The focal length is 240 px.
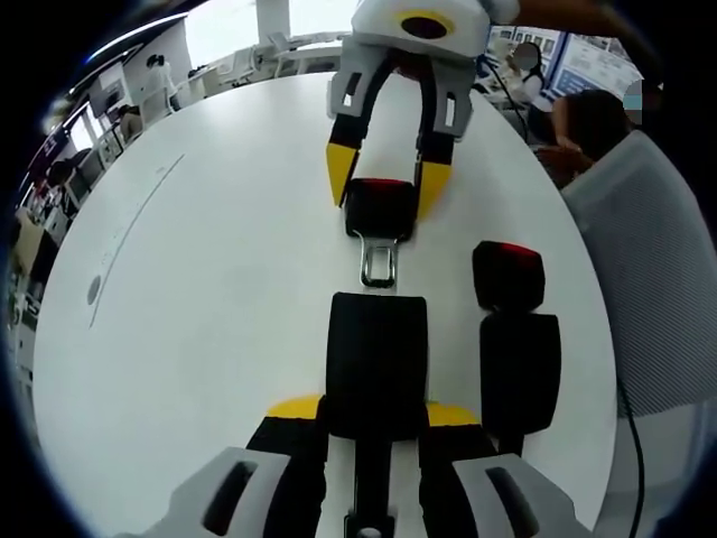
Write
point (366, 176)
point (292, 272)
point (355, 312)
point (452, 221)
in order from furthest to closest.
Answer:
point (366, 176) > point (452, 221) > point (292, 272) > point (355, 312)

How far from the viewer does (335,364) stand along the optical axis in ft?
0.36

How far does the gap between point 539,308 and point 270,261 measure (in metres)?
0.21

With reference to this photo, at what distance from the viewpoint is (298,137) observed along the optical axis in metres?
0.24

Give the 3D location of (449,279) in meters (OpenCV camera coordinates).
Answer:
(0.058, -0.005, 0.163)

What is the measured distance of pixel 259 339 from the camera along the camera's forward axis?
0.458 feet

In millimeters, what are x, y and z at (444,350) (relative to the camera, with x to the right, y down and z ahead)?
(47, 40, 141)

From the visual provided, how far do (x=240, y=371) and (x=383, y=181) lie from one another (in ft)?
0.56

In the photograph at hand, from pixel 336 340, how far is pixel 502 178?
0.26m

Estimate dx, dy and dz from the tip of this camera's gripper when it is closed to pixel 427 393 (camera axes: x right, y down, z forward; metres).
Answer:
(0.031, 0.006, 0.013)

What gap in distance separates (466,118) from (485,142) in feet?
0.61

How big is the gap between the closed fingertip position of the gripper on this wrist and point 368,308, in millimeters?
48

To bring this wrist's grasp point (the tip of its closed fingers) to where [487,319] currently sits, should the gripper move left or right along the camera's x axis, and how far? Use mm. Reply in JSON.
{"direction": "right", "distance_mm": 69}

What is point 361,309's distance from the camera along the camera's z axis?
0.388 feet

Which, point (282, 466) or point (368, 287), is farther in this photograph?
point (368, 287)

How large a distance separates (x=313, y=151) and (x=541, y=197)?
0.907 ft

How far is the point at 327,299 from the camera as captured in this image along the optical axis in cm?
15.3

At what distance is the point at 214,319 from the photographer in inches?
5.62

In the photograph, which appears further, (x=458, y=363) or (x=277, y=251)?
(x=277, y=251)

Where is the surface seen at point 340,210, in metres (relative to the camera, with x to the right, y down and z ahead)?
(-0.024, -0.063, 0.188)

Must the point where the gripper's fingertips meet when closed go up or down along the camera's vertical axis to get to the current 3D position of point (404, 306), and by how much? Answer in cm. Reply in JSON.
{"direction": "up", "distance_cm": 4.8}

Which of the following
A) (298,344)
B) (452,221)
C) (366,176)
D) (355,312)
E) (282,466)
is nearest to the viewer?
(282,466)

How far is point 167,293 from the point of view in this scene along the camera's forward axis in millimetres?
149

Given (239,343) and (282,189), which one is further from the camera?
(282,189)

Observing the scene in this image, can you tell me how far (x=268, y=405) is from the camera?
122 millimetres

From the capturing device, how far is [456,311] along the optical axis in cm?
15.3

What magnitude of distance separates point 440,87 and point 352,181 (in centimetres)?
10.0
